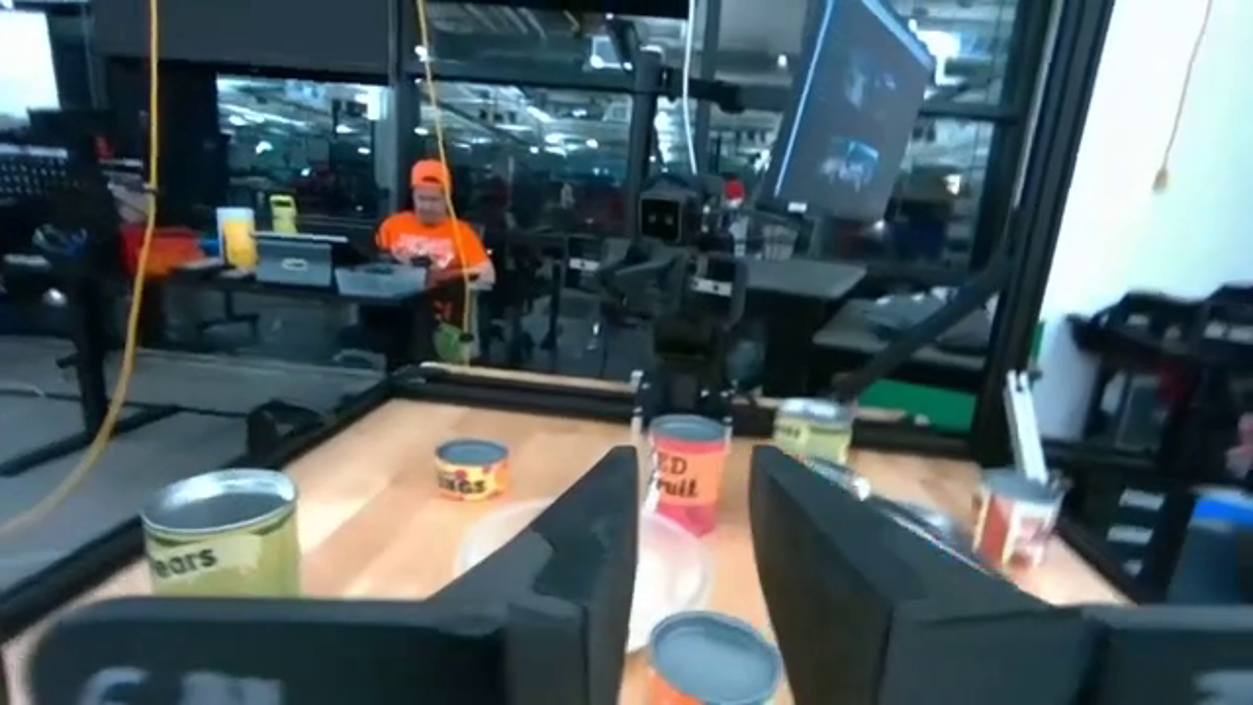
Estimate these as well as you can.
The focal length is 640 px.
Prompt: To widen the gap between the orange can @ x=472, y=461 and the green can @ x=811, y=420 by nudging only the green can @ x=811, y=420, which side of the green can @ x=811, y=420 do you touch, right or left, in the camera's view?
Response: left

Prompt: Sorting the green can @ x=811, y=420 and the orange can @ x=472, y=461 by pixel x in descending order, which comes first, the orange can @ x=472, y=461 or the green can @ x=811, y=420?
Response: the green can

